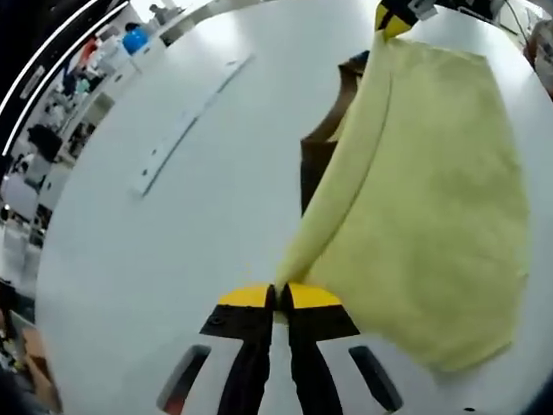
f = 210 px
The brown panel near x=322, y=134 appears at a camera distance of 6.7in.
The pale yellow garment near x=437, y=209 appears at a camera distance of 4.5in.
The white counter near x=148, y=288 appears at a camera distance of 6.8in.
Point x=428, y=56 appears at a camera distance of 6.3in.
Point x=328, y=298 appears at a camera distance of 3.8in.
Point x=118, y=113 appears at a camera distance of 17.3in.
